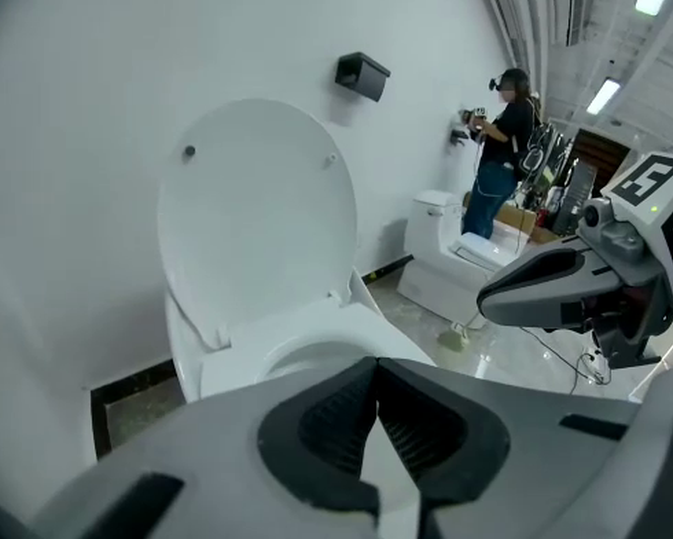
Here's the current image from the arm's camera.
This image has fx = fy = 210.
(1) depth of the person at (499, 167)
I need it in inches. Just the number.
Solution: 39.9
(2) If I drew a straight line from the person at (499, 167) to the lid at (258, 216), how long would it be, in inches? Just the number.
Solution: 58.1
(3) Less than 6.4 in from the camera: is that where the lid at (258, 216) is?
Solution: no
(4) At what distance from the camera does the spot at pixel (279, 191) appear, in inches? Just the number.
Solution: 14.6
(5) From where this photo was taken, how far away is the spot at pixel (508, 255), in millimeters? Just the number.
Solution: 872
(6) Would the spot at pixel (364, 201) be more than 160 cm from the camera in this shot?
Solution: no
